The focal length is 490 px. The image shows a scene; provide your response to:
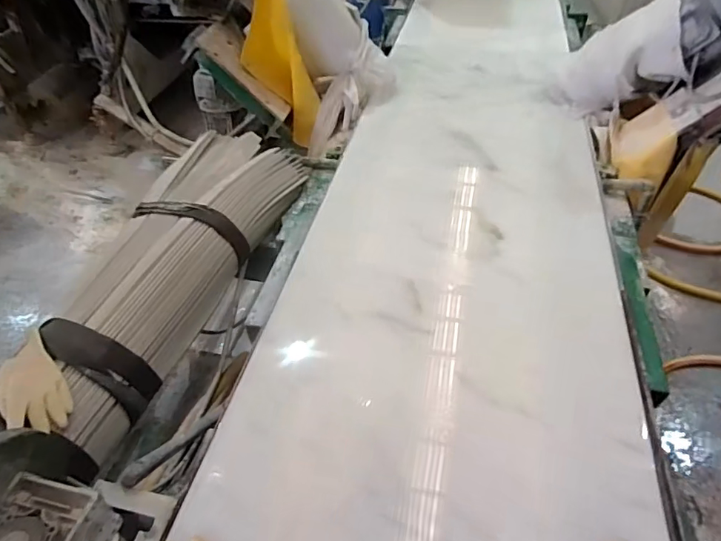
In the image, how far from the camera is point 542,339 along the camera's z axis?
0.845 meters

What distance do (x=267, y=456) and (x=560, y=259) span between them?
0.681 meters

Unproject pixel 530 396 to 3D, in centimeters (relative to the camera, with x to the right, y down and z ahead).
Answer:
(27.8, 20.9, 79.6)

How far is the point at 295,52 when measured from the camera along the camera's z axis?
1372mm

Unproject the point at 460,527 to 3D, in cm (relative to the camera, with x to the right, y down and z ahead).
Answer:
(12.8, 33.2, 61.1)

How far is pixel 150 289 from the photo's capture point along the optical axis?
3.241 feet

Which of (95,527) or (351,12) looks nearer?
(95,527)

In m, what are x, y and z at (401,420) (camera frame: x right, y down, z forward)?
(0.059, 0.223, 0.708)

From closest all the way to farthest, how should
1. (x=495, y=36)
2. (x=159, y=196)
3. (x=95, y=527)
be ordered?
(x=95, y=527) < (x=159, y=196) < (x=495, y=36)

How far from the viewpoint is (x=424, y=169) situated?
1.255 m

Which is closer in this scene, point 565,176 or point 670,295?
point 565,176

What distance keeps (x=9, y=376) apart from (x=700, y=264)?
2.456m

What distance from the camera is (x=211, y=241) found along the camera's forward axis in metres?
1.081

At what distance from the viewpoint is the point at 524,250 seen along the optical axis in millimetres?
1020

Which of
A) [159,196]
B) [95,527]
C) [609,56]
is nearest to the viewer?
[95,527]

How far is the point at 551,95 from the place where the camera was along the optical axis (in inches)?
57.14

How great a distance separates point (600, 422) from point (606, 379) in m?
0.072

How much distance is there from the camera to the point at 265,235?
1223 mm

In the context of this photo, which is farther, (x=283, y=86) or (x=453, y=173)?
(x=283, y=86)

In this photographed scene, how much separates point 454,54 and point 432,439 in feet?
4.768

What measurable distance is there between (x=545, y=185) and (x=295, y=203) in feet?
1.979

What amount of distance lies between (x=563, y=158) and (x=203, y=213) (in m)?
0.887

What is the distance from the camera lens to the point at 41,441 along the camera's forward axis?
645 mm
